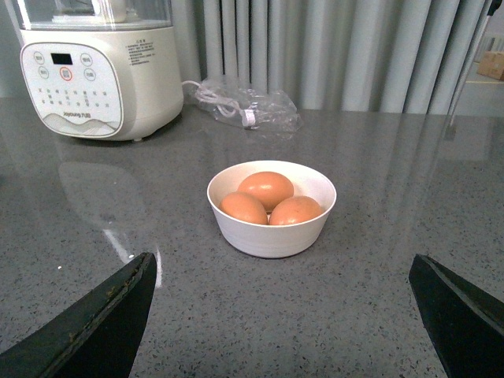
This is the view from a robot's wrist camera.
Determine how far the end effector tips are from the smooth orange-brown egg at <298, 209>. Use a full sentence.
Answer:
The smooth orange-brown egg at <298, 209> sits 17.0 cm from the gripper's fingertips.
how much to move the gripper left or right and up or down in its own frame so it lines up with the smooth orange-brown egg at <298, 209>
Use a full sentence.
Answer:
It's 3.0 cm right and 7.6 cm down in the gripper's frame.
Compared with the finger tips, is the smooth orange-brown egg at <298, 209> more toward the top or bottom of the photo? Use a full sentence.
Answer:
The smooth orange-brown egg at <298, 209> is closer to the top edge than the finger tips.
